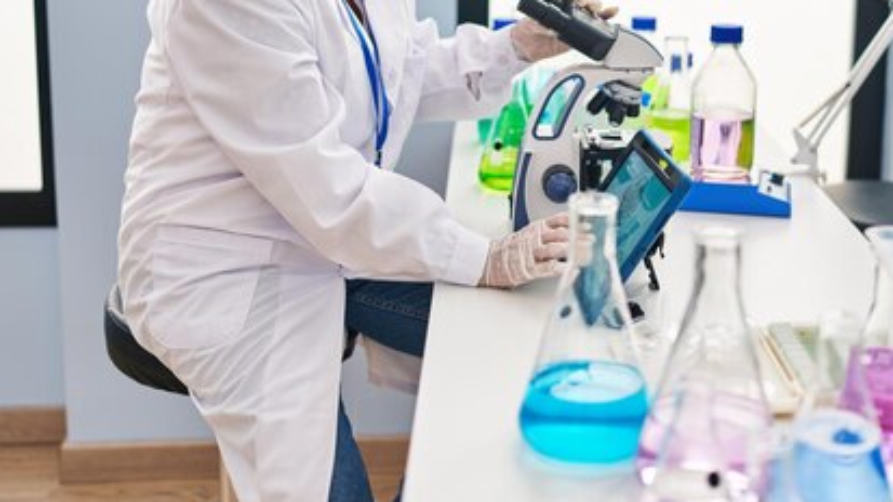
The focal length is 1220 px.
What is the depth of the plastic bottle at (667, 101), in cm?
232.0
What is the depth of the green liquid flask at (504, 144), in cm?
216.0
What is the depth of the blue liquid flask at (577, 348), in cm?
114.8
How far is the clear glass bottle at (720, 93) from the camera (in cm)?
197.7
